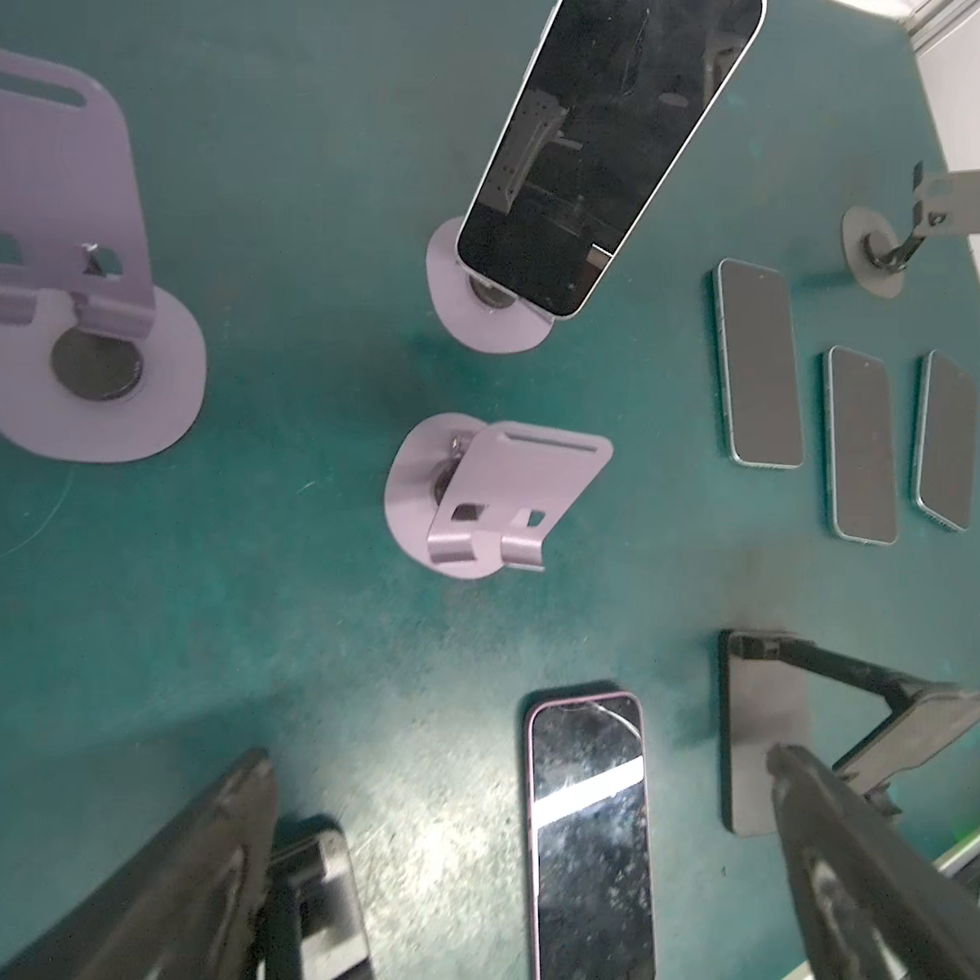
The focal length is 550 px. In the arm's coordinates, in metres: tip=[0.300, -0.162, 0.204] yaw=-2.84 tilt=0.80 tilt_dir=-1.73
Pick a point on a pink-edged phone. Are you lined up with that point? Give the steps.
Pink-edged phone: pixel (594, 937)
Where the gripper would land, going straight down: (358, 670)
Error right in the image ≈ 0.130 m
Error up in the image ≈ -0.132 m
Image right, in the arm's axes = (cos(yaw), sin(yaw)) = (cos(-2.84), sin(-2.84)) = (-0.955, -0.297)
Image up, in the arm's axes = (-sin(yaw), cos(yaw)) = (0.297, -0.955)
Move = error right × image right + error up × image up = 0.130 × (-0.955, -0.297) + (-0.132) × (0.297, -0.955) = (-0.163, 0.087) m
Goal = tip + move = (0.300, -0.162) + (-0.163, 0.087) = (0.137, -0.075) m
Length of the move = √((-0.163)² + 0.087²) = 0.185 m
Lined up (within 0.02 m)? 0.185 ≥ 0.02, so no
